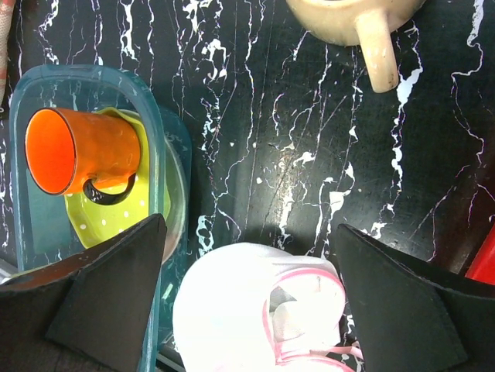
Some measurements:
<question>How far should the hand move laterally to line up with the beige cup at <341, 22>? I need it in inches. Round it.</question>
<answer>2 in to the right, approximately.</answer>
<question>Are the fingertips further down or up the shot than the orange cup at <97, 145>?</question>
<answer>In the shot, the fingertips appear further down.</answer>
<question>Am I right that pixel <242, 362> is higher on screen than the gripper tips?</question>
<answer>No.</answer>
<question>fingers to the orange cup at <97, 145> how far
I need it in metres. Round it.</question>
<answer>The gap is 0.22 m.</answer>
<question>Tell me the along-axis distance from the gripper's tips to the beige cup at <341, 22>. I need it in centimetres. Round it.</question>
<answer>Around 12 cm forward.</answer>
